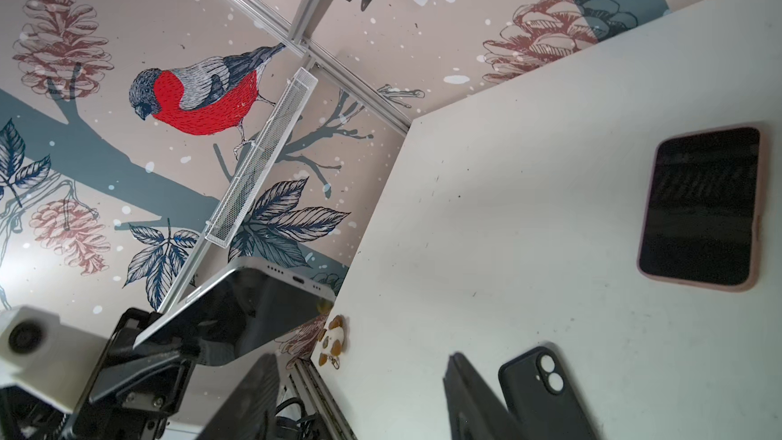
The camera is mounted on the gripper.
- Which way is the pink case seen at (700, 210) from the fingertips, left or right, and how far?
- Right by 319mm
- What is the projected distance from the fingertips to the pink case along the approach direction?
- ~180mm
